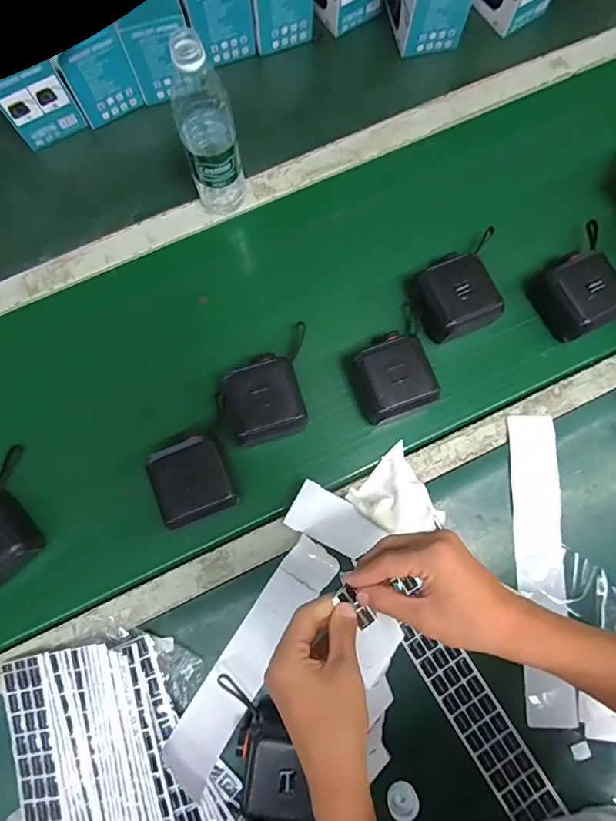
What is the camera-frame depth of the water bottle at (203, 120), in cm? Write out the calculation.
Opposite edges: (181, 29), (227, 215)
Real span across the line of sight ~ 22.4 cm
Apparent span = sqrt((227 - 181)**2 + (215 - 29)**2) = 192 px
Focal length ~ 460 px
Depth = focal length * real span / apparent span = 460 * 22.4 / 192 = 53.7 cm
